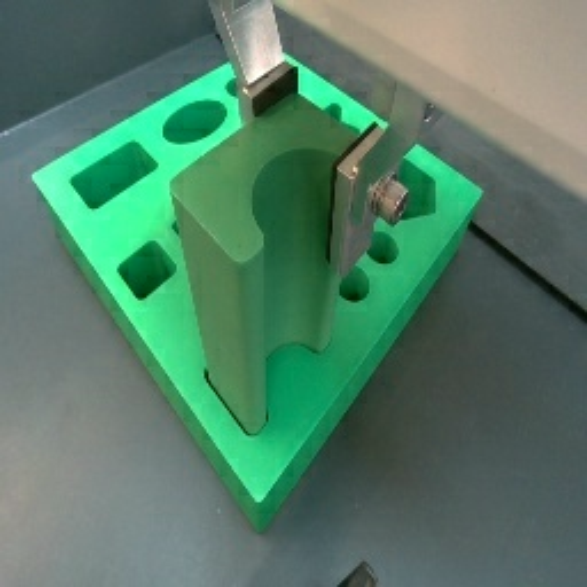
Do you think the spot at 170,365 or the spot at 111,393 is closer to the camera? Answer: spot at 170,365
The spot at 539,159 is less than 2 inches from camera, true? Yes or no? Answer: No
Report the point-to-point distance between the spot at 111,393 and the spot at 539,159. Measure in inches. Leave out the unit. Answer: 9
Along the viewing direction, how far away is the spot at 124,207? Measure in inches. Leave out the unit. Answer: 9
Tell me if the spot at 17,533 is nearer to the camera than 5 inches. Yes or no? Answer: No
I want to know how far the spot at 312,315 is from the camera. Measure in inches. Leave out the unit. Answer: 7
